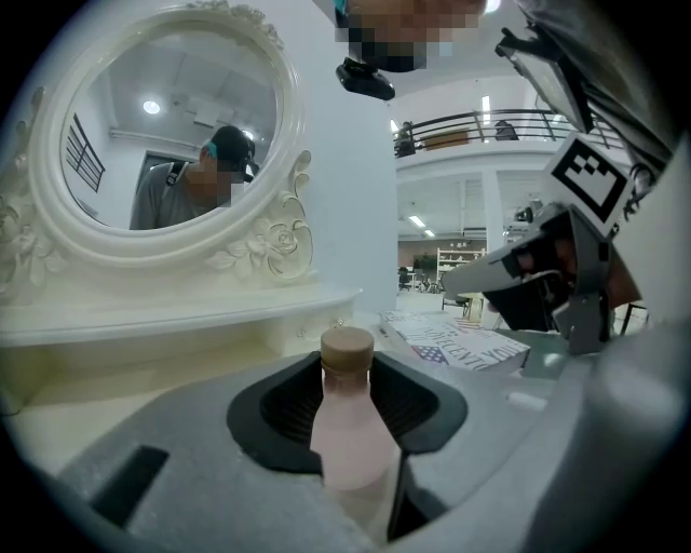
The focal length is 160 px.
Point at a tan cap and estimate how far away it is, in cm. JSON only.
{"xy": [347, 346], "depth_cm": 9.6}
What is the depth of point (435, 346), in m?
0.20
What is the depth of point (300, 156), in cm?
32.0
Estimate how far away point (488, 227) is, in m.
1.98
